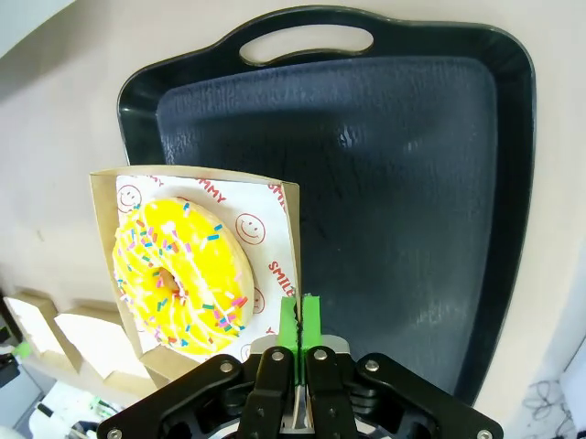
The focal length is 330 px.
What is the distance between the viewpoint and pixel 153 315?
16.4cm

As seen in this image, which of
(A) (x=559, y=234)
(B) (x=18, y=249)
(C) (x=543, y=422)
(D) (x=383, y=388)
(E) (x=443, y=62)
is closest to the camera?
(D) (x=383, y=388)

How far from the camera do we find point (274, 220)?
0.475 ft

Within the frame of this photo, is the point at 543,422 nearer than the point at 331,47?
No

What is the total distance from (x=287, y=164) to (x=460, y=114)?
0.124m

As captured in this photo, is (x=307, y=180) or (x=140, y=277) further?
(x=307, y=180)

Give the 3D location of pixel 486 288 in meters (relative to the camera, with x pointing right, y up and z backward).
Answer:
(0.152, -0.050, -0.234)

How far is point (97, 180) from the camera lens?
0.514ft

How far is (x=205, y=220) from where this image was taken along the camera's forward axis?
0.143m

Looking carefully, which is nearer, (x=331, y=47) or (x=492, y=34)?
(x=492, y=34)

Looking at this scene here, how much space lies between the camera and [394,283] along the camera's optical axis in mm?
253

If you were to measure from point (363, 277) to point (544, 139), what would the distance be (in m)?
0.175

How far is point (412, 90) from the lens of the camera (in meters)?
0.192

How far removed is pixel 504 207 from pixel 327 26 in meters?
0.170

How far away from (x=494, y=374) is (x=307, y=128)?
305 mm

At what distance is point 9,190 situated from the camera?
31.2cm

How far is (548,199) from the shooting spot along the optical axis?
0.201 m

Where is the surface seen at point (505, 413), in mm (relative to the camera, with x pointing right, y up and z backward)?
(257, -231, -306)

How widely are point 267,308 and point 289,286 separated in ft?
0.060

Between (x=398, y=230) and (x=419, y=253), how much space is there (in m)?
0.026

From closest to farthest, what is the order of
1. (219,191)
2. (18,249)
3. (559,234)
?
1. (219,191)
2. (559,234)
3. (18,249)

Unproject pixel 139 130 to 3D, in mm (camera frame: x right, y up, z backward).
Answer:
(-120, 73, -226)

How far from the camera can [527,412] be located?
0.986 ft
